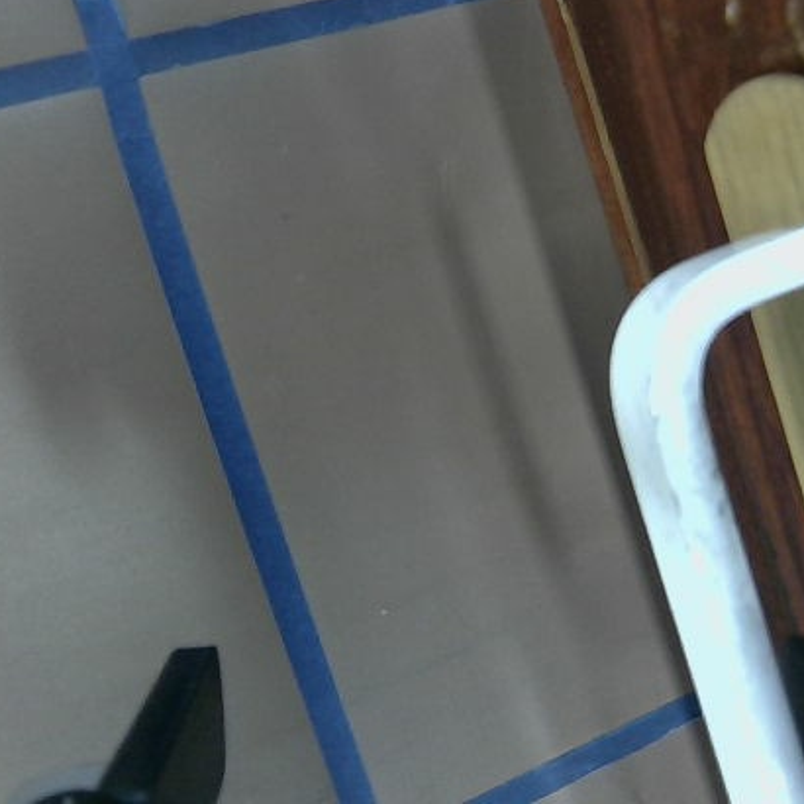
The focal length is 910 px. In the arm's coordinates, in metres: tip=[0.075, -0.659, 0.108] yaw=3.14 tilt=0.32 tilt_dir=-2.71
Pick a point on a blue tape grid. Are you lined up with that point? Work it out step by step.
Blue tape grid: at (112, 67)
Where the gripper would land: (359, 544)
Error right in the picture ≈ -0.066 m
Error up in the picture ≈ 0.134 m
Picture right, in the arm's axes = (cos(yaw), sin(yaw)) = (cos(3.14), sin(3.14)) = (-1.000, 0.002)
Picture up, in the arm's axes = (-sin(yaw), cos(yaw)) = (-0.002, -1.000)
Move = error right * picture right + error up * picture up = -0.066 * (-1.000, 0.002) + 0.134 * (-0.002, -1.000) = (0.066, -0.134) m
New position = tip + move = (0.075, -0.659) + (0.066, -0.134) = (0.141, -0.793) m
Distance to move = sqrt(0.066^2 + (-0.134)^2) = 0.149 m
Lined up (within 0.02 m)? 0.149 >= 0.02, so no
